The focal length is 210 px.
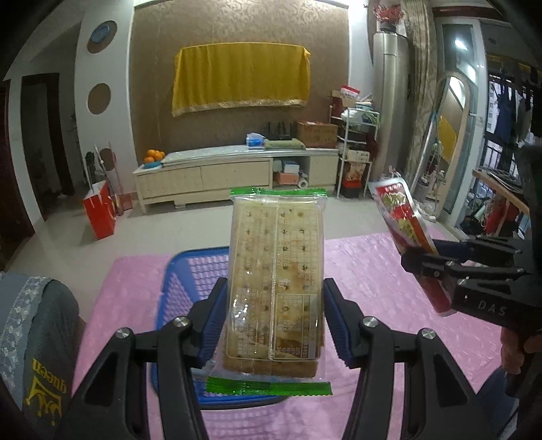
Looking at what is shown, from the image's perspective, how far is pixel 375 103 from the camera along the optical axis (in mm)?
1478

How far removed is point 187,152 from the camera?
1537mm

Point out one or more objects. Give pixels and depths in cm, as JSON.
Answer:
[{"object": "blue basket", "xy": [200, 271], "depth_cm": 36.1}, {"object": "red bag", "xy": [100, 213], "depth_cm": 111.5}, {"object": "long low cabinet", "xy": [237, 176], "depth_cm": 153.7}]

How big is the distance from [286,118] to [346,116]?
0.541 meters

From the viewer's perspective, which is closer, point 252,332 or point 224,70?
point 252,332

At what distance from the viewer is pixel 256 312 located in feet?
0.340

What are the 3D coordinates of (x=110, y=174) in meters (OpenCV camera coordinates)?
(-1.542, -0.501, 1.461)

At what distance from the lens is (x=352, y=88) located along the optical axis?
1.476m

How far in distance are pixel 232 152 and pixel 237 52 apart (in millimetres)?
866

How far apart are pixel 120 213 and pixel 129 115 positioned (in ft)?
2.895

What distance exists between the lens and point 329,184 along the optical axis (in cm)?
176.0

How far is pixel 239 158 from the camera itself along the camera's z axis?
1455 millimetres

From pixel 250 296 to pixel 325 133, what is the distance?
1.713 m

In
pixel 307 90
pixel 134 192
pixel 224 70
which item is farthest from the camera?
pixel 134 192

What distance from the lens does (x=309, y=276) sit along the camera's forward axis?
0.112 m

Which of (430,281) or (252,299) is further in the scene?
(430,281)

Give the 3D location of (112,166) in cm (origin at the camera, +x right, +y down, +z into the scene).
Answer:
(-149.5, -56.6, 144.0)

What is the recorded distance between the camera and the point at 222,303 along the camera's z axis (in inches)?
3.78
